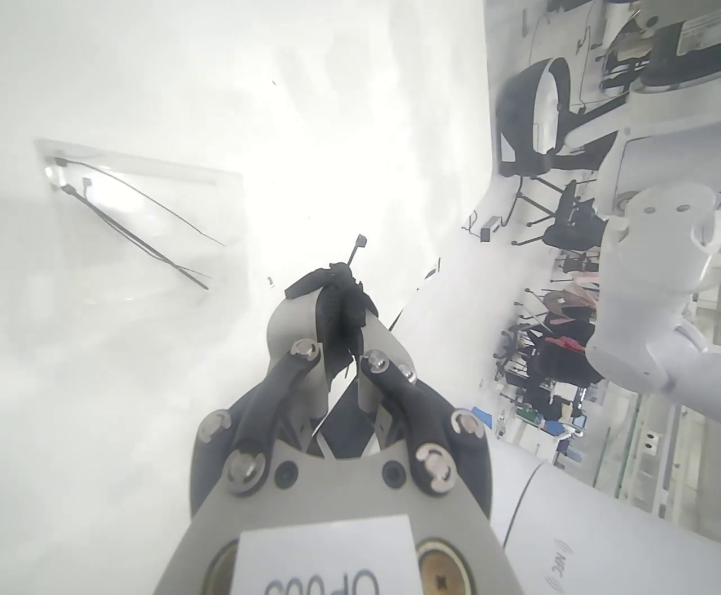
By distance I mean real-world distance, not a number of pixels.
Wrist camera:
(1) Can you measure pixel (552, 30) to pixel (80, 515)?
Solution: 354.4 cm
(2) Quick check: how far is pixel (574, 240) from pixel (62, 199)?
Solution: 334.8 cm
(3) Give me the depth of pixel (96, 92).
Solution: 15.0 cm
